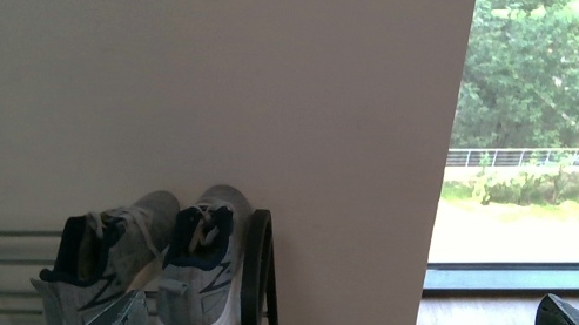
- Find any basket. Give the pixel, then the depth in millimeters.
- I can't spot any basket.
